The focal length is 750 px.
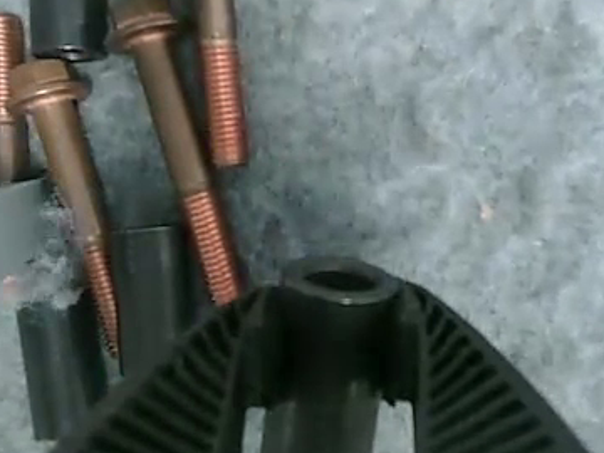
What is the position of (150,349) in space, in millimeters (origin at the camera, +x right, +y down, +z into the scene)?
(-34, 28, 179)

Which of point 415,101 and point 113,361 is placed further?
point 113,361

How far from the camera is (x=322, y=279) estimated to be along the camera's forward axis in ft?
0.43

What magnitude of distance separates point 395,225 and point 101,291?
0.07 m

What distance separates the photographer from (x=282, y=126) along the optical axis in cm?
17.5

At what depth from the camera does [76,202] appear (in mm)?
191

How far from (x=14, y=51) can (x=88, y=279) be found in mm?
63

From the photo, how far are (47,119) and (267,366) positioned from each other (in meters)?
0.10

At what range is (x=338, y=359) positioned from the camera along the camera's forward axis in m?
0.12

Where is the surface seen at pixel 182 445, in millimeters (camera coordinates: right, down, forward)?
(-14, 26, 94)

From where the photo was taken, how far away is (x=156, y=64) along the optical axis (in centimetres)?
17.7

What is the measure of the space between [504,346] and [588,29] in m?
0.07

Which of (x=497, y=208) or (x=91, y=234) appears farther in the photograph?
(x=91, y=234)

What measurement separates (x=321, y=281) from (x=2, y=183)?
10.9 cm

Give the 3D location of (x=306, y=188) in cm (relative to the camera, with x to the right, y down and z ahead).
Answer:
(0.1, -0.9, 17.3)

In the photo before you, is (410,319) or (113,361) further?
(113,361)

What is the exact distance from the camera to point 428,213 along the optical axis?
0.528 ft

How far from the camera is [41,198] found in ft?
0.63

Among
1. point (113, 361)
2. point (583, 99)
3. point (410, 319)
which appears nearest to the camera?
point (410, 319)

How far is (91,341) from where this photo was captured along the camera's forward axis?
194 mm

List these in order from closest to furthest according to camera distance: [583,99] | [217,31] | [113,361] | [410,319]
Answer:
[410,319] < [583,99] < [217,31] < [113,361]

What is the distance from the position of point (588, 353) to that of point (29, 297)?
0.14m

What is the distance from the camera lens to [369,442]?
0.13m
